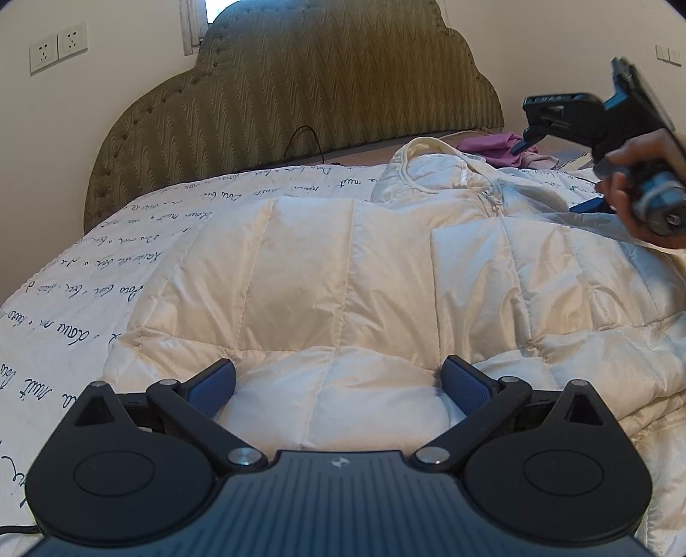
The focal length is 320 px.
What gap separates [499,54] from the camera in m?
1.449

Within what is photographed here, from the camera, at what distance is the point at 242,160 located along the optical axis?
0.828 meters

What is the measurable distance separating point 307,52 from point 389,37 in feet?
1.309

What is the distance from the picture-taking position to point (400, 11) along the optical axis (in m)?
0.929

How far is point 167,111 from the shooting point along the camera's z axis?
64.9 cm

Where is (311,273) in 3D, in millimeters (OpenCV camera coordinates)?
(-15, -6, 172)

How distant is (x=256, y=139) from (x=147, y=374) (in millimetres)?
850

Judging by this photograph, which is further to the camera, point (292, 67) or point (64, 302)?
point (292, 67)

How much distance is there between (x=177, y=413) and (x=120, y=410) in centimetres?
1.8

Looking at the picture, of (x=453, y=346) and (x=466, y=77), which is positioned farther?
(x=466, y=77)

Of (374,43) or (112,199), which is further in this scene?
(374,43)

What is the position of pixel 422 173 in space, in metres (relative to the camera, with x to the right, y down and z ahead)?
(0.102, -0.137, 0.372)

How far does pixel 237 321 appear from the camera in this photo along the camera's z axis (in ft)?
0.528

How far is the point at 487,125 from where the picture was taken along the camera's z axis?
1558mm

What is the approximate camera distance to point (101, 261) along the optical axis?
33.2 centimetres

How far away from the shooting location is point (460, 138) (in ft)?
3.988

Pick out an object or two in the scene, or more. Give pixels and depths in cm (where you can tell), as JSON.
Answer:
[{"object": "green padded headboard", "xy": [300, 94], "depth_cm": 85.6}, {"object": "cream quilted hooded jacket", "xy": [352, 266]}]

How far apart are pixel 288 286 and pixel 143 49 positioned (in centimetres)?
88.8
